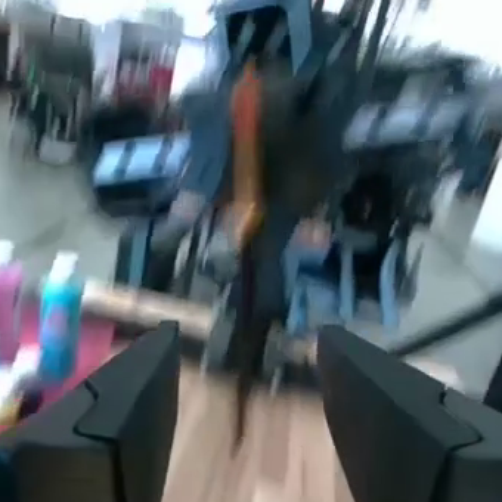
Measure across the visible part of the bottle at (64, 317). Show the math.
True size: about 4.8 cm
Opposite edges: (39, 316), (79, 319)
Apparent size = sqrt((79 - 39)^2 + (319 - 316)^2) = 40 px
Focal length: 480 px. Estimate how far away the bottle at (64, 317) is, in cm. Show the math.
Distance from the camera = focal length * true size / apparent size = 480 * 4.8 / 40 = 57.6 cm
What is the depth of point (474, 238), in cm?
494.3
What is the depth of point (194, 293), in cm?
276.2
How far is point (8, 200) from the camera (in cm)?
441.9
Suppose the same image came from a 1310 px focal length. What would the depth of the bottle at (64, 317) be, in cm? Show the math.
Distance from the camera = focal length * true size / apparent size = 1310 * 4.8 / 40 = 157.2 cm
